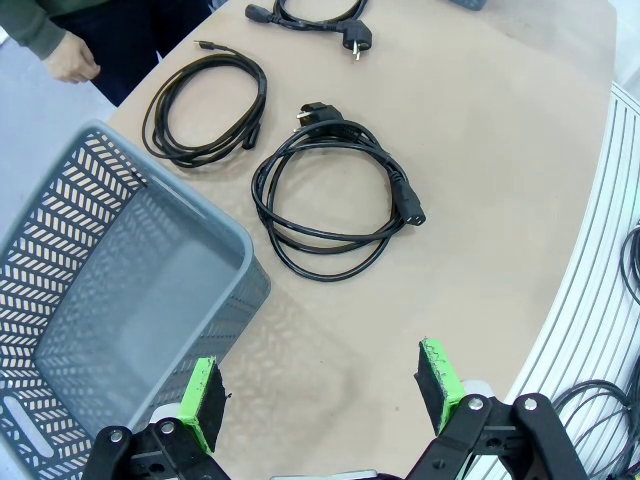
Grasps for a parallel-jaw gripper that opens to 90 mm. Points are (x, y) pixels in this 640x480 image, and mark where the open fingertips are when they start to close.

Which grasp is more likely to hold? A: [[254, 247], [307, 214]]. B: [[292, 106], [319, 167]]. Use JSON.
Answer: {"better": "B", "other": "blocked"}

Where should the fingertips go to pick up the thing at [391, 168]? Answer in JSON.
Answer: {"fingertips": [[348, 165], [379, 134]]}

